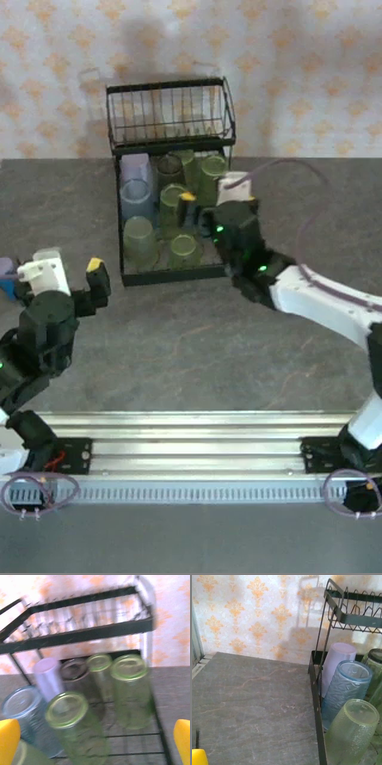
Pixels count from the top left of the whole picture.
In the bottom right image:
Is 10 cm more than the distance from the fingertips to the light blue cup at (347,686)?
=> No
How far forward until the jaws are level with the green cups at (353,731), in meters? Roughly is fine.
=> 0.17
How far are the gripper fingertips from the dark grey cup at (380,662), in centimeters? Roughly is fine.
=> 35
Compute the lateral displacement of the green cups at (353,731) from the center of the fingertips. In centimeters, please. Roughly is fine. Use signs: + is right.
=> +9
